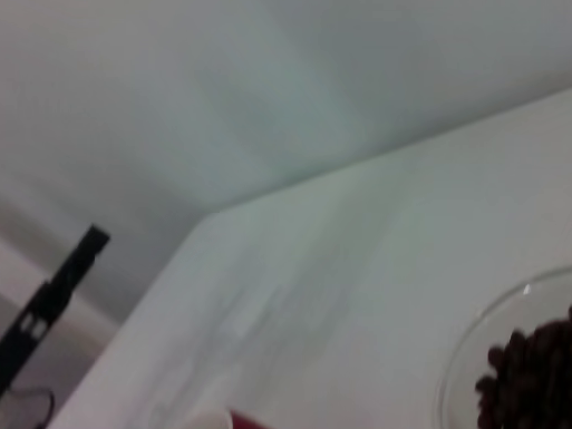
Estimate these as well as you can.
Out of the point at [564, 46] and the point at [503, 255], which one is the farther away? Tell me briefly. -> The point at [564, 46] is farther.
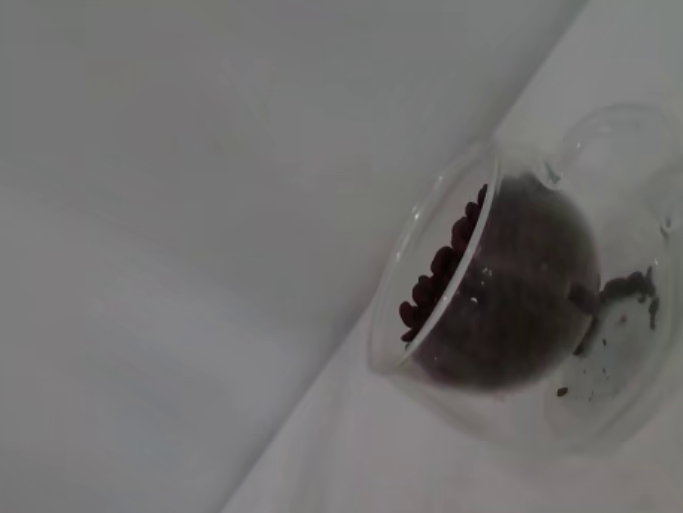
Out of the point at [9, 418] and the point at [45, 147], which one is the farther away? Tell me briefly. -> The point at [9, 418] is farther.
